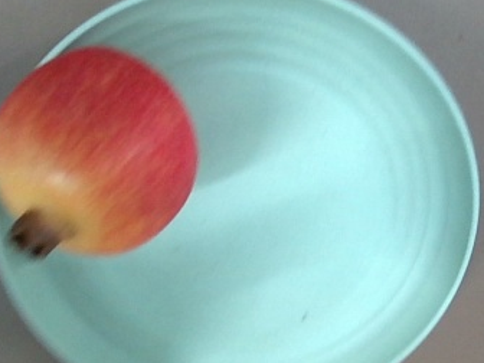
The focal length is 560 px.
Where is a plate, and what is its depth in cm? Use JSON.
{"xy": [313, 258], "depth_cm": 29.4}
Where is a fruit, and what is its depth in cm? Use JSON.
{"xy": [91, 140], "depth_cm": 18.8}
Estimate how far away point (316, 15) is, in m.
0.231
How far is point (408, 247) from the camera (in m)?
0.287
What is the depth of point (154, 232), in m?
0.218
